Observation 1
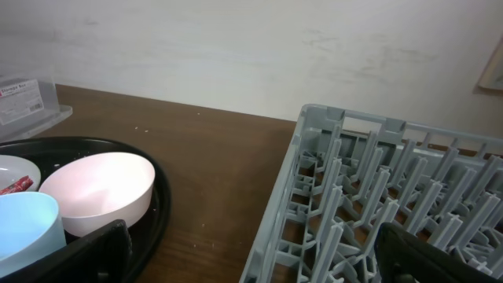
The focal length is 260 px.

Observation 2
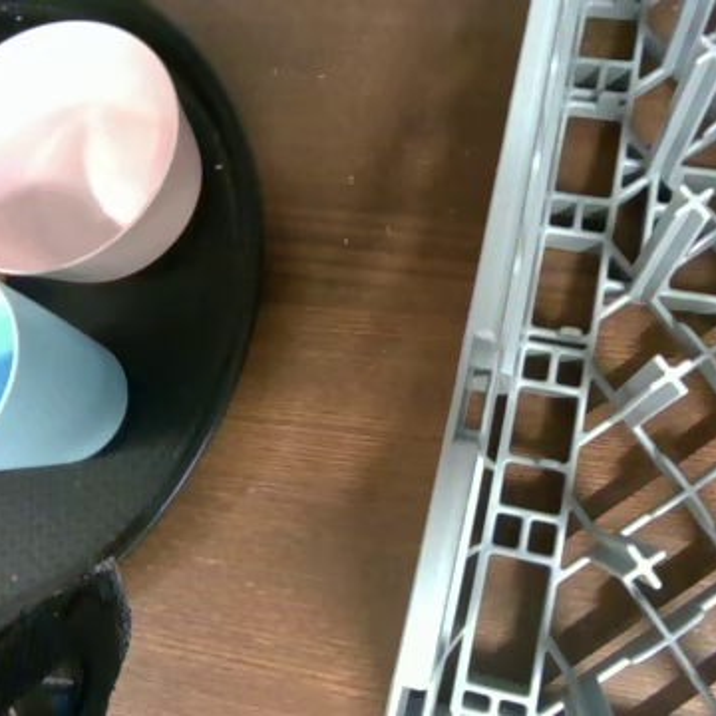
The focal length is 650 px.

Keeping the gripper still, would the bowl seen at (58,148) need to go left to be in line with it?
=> nope
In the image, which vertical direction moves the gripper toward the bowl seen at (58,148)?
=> up
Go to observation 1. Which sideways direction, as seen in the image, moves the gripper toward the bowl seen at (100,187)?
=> left
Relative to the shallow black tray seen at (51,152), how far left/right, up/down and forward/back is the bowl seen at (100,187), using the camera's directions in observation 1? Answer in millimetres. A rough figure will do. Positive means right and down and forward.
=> [124, 42, -75]
